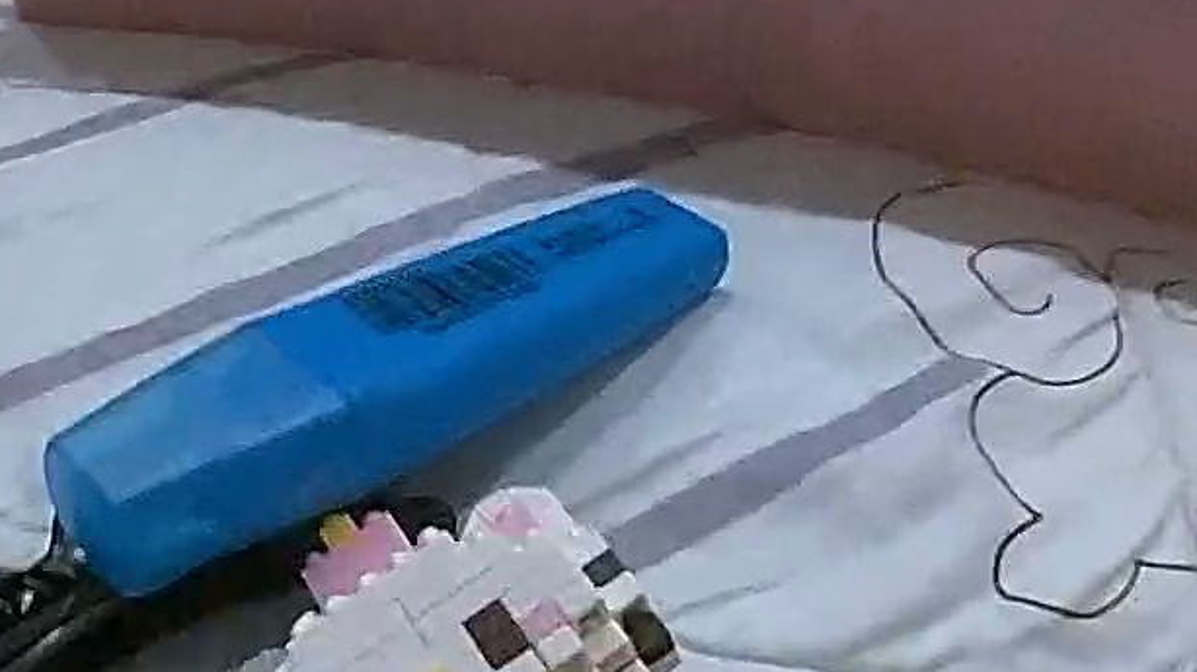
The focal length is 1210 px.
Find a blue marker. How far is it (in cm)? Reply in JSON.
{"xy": [310, 408], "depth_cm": 12.5}
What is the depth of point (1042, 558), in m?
0.137
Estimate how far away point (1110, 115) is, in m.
0.176
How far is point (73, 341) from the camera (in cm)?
16.6
